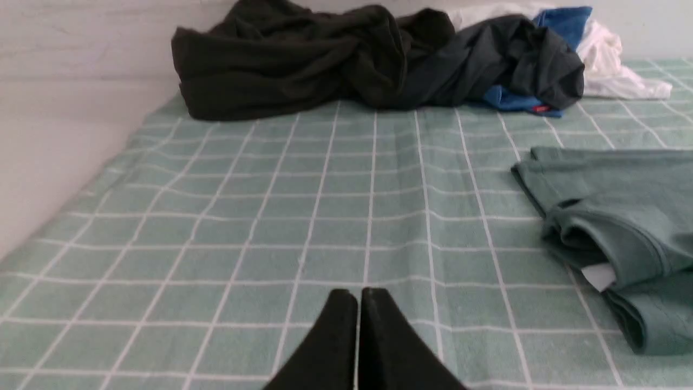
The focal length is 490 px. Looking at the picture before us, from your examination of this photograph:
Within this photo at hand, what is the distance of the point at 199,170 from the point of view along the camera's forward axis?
1.616ft

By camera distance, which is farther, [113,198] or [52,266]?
[113,198]

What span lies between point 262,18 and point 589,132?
44.7 cm

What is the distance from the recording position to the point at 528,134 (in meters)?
0.52

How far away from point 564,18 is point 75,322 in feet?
2.12

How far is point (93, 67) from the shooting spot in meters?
0.81

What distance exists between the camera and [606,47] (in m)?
0.64

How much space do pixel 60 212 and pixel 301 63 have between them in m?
0.30

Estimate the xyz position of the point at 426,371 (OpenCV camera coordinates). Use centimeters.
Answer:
(1.3, 2.7, 7.9)

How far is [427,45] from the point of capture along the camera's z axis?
23.63 inches

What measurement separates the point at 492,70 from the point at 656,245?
1.101 ft

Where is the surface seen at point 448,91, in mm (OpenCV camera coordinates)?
(118, -130, 579)

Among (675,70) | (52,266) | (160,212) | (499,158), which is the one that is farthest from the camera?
(675,70)

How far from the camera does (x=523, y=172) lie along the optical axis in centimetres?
43.7

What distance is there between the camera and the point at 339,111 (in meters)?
0.60

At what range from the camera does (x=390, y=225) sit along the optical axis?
39.3 cm

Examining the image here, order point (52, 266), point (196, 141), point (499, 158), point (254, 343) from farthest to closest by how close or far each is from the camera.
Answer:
point (196, 141) → point (499, 158) → point (52, 266) → point (254, 343)

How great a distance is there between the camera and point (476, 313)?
1.008 feet

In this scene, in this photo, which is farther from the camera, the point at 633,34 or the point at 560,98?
the point at 633,34

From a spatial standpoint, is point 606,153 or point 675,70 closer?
point 606,153

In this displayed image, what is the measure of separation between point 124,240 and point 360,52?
1.137ft

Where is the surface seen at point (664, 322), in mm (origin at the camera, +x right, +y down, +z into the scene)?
(170, 66, 265)

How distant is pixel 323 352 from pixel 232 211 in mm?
353
